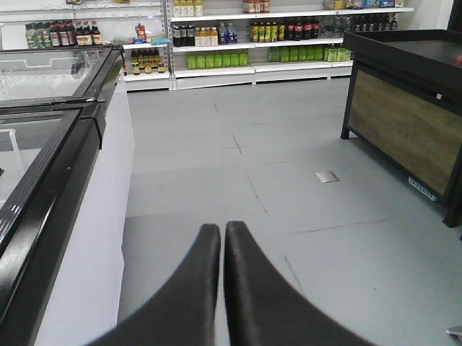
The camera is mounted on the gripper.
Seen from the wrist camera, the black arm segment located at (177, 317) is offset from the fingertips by 0.010 m left.
